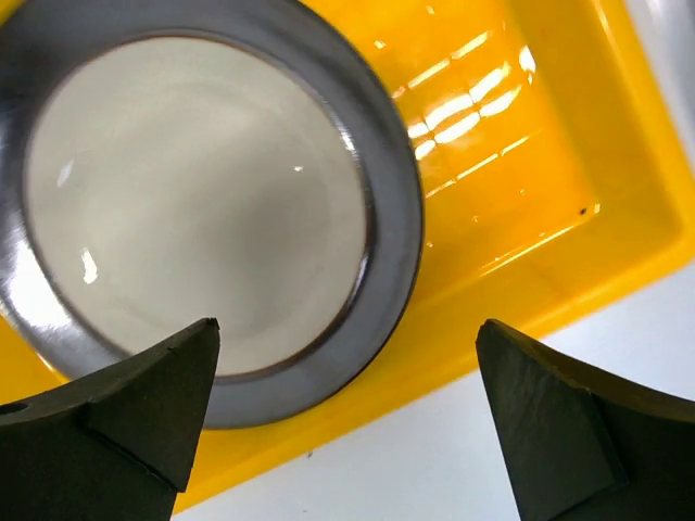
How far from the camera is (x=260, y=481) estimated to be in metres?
0.30

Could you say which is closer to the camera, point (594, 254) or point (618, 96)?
point (618, 96)

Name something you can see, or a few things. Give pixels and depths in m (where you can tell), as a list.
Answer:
- bin (510,185): 0.227 m
- metal plate (196,206)

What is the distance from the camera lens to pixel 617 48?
155mm

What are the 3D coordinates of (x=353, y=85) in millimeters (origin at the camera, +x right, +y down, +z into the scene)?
(-1, -76, 178)

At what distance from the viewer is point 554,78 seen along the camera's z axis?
0.20 metres

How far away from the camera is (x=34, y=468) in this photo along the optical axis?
0.204 feet

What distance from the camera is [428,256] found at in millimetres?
241

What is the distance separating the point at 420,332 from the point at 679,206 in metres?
0.13

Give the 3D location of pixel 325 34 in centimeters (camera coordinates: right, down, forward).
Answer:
(-1.2, -9.4, 17.2)

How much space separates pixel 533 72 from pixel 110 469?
0.753 ft

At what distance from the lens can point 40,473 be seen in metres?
0.06

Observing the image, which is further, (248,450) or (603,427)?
(248,450)

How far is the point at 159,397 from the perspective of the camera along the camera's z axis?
0.334 ft

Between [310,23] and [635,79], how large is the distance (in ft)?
0.41

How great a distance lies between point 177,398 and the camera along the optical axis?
4.44 inches

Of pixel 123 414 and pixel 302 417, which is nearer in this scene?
pixel 123 414

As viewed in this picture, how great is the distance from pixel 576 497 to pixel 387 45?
20.3cm
